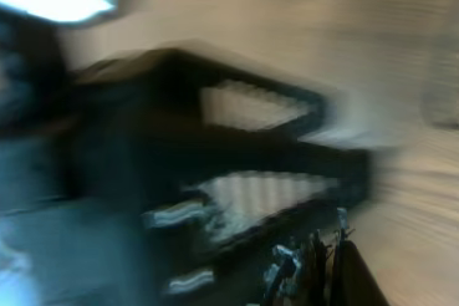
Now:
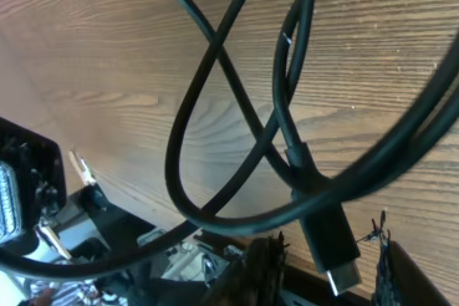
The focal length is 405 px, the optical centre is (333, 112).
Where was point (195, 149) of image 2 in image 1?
hidden
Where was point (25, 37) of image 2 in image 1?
[180, 15]
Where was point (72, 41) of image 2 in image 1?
[224, 31]
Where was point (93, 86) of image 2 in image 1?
hidden
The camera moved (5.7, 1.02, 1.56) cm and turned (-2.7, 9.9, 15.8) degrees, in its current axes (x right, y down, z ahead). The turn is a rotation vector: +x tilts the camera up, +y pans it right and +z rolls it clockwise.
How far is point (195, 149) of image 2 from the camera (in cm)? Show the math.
Same point in image 1: hidden, so can't triangulate
Estimated depth ≈ 44.2 cm
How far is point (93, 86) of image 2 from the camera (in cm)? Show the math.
Same point in image 1: hidden, so can't triangulate
Estimated depth ≈ 54.5 cm
